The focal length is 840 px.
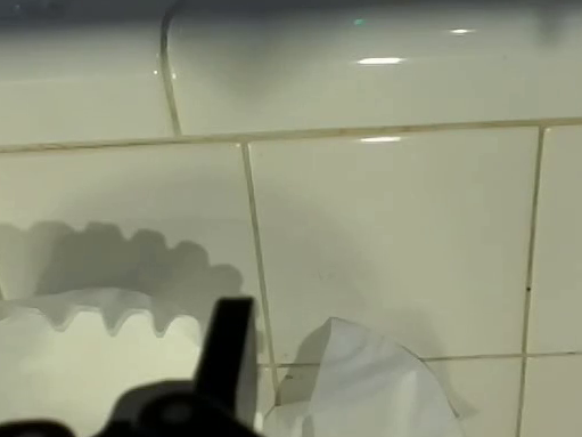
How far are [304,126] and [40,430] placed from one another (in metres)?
0.215

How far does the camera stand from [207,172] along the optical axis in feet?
1.065

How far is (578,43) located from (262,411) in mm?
206

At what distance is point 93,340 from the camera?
297mm

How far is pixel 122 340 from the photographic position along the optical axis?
29.9 cm

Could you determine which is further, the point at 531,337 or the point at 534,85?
the point at 531,337

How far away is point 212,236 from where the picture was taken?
0.339m

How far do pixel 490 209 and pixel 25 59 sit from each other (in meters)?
0.184

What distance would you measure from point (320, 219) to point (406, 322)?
6.3cm

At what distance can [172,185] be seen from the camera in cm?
32.8

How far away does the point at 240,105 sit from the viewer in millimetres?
310

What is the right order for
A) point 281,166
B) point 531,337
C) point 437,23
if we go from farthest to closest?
point 531,337 > point 281,166 > point 437,23

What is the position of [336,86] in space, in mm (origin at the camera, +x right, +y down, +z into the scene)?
(17, -48, 303)

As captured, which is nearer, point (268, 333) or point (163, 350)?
point (163, 350)

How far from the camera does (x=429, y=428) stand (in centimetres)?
37.4

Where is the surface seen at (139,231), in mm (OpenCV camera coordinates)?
(-61, 5, 339)

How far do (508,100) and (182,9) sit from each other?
12.5cm

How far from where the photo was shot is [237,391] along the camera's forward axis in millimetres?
127

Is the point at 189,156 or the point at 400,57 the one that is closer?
the point at 400,57

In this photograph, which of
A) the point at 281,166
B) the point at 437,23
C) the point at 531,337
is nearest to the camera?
the point at 437,23

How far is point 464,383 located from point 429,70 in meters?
0.151

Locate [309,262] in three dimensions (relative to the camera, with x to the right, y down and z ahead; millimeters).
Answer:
(8, 18, 343)

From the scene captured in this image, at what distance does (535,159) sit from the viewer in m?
0.314
